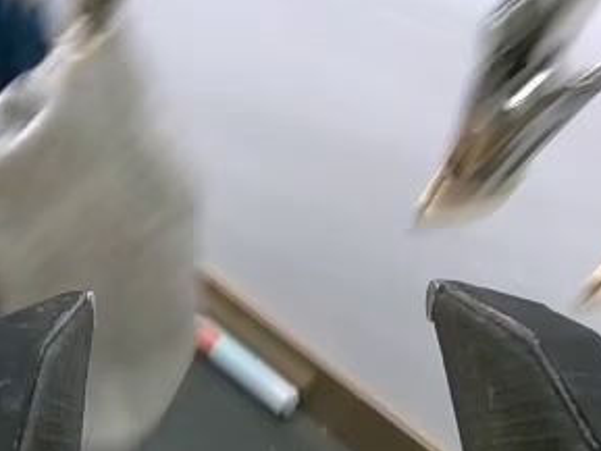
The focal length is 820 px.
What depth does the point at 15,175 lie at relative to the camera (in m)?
0.236

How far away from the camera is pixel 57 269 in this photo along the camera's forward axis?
10.71 inches

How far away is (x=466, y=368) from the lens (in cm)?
9.8

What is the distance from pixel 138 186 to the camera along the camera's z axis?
283 mm

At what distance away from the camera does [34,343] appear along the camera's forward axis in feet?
0.256

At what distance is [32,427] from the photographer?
0.224 feet

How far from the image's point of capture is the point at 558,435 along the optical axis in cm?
7.4

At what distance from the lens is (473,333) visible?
94 millimetres

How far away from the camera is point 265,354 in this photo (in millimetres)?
1175
